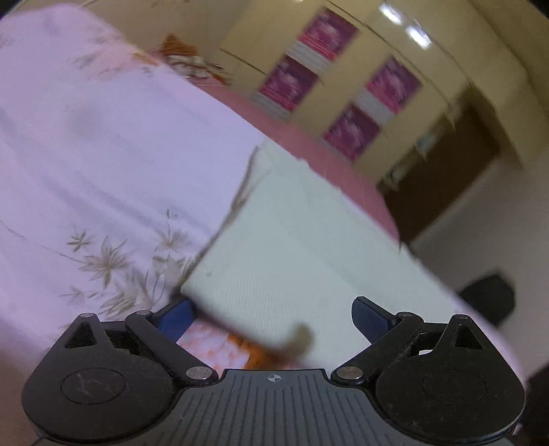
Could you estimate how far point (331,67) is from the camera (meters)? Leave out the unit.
1.994
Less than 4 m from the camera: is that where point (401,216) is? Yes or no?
yes
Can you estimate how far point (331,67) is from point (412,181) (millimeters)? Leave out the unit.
1765
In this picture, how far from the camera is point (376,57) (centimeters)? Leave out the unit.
183.1
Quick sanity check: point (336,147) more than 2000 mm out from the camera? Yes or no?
yes
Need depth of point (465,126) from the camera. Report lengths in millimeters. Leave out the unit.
2323
